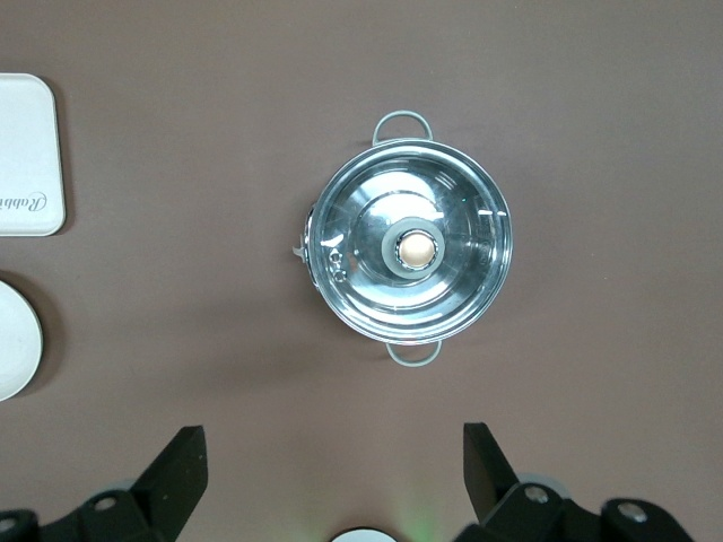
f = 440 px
Estimate the camera's range to the steel pot at 408,252. -> 46.7 cm
Estimate the camera's range to the point at 381,293. -> 59.5 cm
Estimate the camera's range to the point at 51,455. -> 67.4 cm
Estimate the camera's range to the point at 267,92. -> 61.0 cm
Estimate the camera's range to the point at 157,311. -> 64.9 cm
